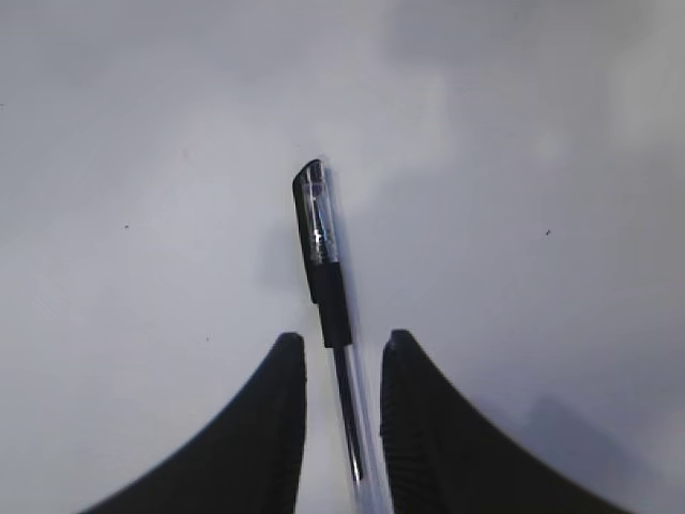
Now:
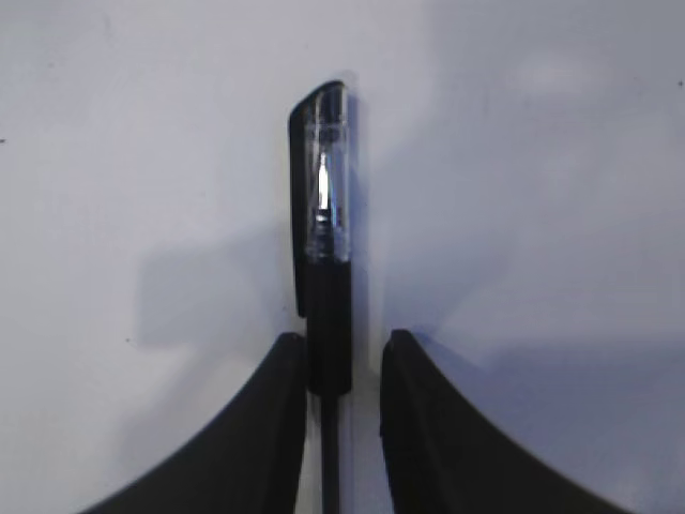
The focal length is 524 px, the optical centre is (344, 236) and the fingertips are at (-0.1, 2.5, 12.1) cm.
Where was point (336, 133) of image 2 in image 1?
[320, 187]
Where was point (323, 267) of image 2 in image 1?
[323, 266]
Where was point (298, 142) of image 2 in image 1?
[298, 196]
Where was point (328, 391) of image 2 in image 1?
[337, 344]
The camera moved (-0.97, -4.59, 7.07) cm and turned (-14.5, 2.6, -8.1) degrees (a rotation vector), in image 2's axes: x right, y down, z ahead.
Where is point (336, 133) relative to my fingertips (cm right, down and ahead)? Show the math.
In image 1: (320, 187)
Lens distortion: small
With the camera's turn undone = (320, 187) rotated by (14.5, -2.6, 8.1) degrees = (311, 42)
Shift in y = 42 − 133 = -91 px
Pixels from centre = 42 − 236 = -194 px
Depth = (focal length × move down − pixels from centre × move ahead) ÷ shift = (524 × (-4.59) − (-194) × 7.07) ÷ (-91) = (-2405.16 − (-1371.58)) ÷ (-91) = -1033.58 ÷ (-91) = 11.4 cm
Right of the camera = (x − centre x) × depth ÷ focal length = (336 − 344) × 11.4 ÷ 524 = -0.2 cm
Down from the camera = (y − centre y) × depth ÷ focal length = (133 − 236) × 11.4 ÷ 524 = -2.2 cm
From the fingertips = (right, down, depth) − fingertips = (-0.2, -2.2, 11.4) − (-0.1, 2.5, 12.1) = (-0.1, -4.7, -0.7) cm
Between the fingers? no
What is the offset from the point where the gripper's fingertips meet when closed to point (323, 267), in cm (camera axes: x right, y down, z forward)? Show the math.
In image 1: (323, 266)
Lens distortion: small
With the camera's turn undone = (323, 266) rotated by (14.5, -2.6, 8.1) degrees = (304, 127)
Shift in y = 127 − 267 = -140 px
Pixels from centre = 127 − 236 = -109 px
Depth = (focal length × move down − pixels from centre × move ahead) ÷ shift = (524 × (-4.59) − (-109) × 7.07) ÷ (-140) = (-2405.16 − (-770.63)) ÷ (-140) = -1634.53 ÷ (-140) = 11.7 cm
Right of the camera = (x − centre x) × depth ÷ focal length = (323 − 344) × 11.7 ÷ 524 = -0.5 cm
Down from the camera = (y − centre y) × depth ÷ focal length = (267 − 236) × 11.7 ÷ 524 = 0.7 cm
From the fingertips = (right, down, depth) − fingertips = (-0.5, 0.7, 11.7) − (-0.1, 2.5, 12.1) = (-0.4, -1.8, -0.4) cm
Between the fingers? no
